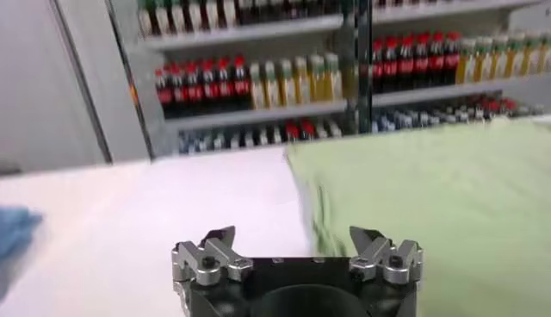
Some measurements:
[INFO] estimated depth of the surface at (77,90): 1.91 m
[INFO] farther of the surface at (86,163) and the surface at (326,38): the surface at (86,163)
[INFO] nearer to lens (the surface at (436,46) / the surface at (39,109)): the surface at (436,46)
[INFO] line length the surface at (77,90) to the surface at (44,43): 0.31 m
